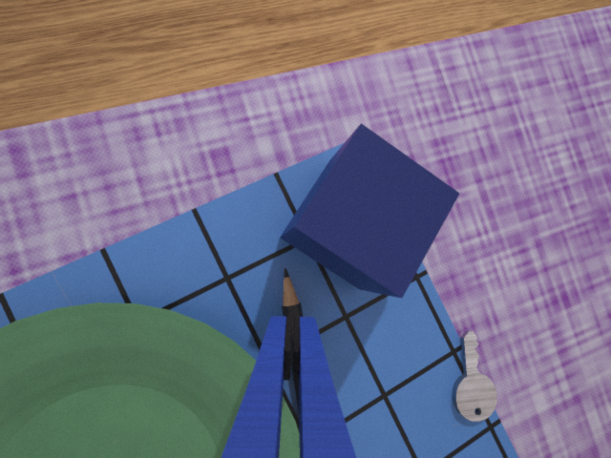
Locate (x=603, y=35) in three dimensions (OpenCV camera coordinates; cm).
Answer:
(19.9, -12.9, 23.3)

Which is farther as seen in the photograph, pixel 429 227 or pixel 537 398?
pixel 537 398

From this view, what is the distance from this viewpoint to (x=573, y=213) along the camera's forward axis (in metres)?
0.214

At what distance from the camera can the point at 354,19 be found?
46.00 inches

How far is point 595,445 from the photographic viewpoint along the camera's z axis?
200 millimetres

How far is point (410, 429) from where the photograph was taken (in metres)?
0.181

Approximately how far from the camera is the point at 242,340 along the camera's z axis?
0.170 metres

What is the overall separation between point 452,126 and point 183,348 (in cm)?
18.7

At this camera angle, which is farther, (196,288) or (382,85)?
(382,85)

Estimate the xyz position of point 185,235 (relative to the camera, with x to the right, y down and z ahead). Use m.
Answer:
(-0.059, 0.003, 0.171)

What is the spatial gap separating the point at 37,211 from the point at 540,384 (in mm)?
277

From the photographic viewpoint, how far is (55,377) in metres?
0.147

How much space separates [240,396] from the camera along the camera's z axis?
0.155m

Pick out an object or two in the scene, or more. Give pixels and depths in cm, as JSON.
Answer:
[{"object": "key", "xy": [473, 385], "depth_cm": 18.6}, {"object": "block", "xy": [371, 215], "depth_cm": 13.6}]

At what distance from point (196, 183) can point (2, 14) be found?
4.130 feet

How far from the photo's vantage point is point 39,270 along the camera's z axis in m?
0.158

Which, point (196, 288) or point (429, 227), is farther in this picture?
point (196, 288)

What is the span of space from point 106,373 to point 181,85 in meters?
1.054
